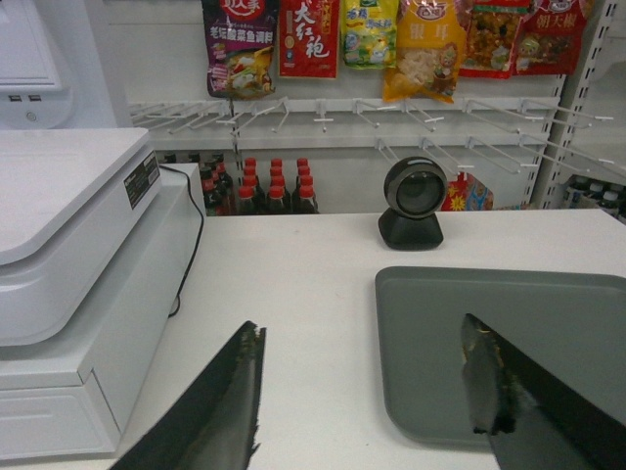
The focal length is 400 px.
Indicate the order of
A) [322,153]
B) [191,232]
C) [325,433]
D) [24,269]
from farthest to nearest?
[322,153] → [191,232] → [325,433] → [24,269]

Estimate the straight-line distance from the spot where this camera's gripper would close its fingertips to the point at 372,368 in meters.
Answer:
0.330

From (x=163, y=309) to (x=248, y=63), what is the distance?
2.257ft

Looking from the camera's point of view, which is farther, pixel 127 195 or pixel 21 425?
pixel 127 195

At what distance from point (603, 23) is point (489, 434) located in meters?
1.266

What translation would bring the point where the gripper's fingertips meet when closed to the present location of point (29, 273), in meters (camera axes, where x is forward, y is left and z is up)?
(0.153, 0.197, 0.003)

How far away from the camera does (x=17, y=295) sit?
9.79 inches

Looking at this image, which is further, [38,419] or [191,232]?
[191,232]

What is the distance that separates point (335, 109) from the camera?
103.3 centimetres

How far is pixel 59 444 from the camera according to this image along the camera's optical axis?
30.4 centimetres

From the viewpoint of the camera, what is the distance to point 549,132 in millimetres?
1126

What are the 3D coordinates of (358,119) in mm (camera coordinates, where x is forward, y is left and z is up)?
(1061, -96, 331)

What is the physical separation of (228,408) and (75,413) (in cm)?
27.9

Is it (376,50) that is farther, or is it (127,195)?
(376,50)

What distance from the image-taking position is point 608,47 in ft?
3.307

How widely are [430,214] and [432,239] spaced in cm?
3.7

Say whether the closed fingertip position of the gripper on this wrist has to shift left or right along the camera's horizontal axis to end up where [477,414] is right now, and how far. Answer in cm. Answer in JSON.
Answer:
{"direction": "right", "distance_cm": 2.9}

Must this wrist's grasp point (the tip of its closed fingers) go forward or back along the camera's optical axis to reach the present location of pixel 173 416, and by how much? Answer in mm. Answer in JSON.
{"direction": "back", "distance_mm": 32}

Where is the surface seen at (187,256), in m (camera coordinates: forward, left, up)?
(0.549, 0.187, -0.017)

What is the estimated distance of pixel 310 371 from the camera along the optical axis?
0.407 metres

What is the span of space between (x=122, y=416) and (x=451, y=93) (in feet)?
3.208

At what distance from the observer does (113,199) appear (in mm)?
365

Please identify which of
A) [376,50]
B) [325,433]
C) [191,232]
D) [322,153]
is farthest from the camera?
[322,153]

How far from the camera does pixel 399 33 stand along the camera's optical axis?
93.0cm

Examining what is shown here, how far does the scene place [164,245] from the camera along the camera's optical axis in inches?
17.94

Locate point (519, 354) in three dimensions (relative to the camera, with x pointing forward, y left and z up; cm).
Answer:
(8.0, -4.0, -2.3)

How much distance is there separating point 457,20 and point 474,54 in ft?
0.321
